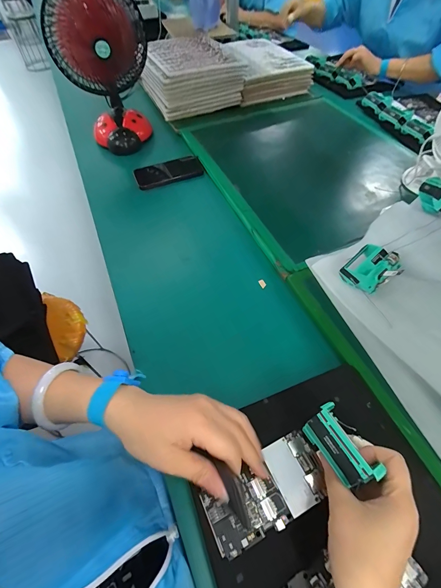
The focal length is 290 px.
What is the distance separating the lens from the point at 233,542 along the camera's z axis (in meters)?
0.278

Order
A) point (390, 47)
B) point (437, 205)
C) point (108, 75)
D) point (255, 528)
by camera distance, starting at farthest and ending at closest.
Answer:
1. point (390, 47)
2. point (108, 75)
3. point (437, 205)
4. point (255, 528)

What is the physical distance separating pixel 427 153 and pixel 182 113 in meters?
0.578

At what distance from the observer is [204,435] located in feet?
0.800

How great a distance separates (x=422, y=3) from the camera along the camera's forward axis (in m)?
0.752

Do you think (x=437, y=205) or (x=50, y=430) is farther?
(x=437, y=205)

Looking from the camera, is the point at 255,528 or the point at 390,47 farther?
the point at 390,47

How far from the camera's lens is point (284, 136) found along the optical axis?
0.827 meters

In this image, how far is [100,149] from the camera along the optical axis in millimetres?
676

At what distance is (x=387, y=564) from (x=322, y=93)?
101.0cm

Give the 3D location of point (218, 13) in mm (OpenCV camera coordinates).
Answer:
(-8, -953, 978)

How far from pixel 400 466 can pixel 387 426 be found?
9.8cm

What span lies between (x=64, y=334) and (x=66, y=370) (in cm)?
53.4

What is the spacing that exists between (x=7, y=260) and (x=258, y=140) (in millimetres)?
720

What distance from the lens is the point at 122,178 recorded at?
662 mm

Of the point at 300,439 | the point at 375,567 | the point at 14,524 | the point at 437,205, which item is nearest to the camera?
the point at 14,524

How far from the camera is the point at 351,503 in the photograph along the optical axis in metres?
0.244

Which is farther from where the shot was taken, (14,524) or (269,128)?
(269,128)

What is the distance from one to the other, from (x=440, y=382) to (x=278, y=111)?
29.63 inches

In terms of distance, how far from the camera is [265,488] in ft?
0.990

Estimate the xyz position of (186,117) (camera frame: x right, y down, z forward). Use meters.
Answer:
(-0.090, -0.471, 0.765)

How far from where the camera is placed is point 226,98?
0.766 meters

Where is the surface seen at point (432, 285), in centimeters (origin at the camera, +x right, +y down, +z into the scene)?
(29.1, -1.2, 39.4)
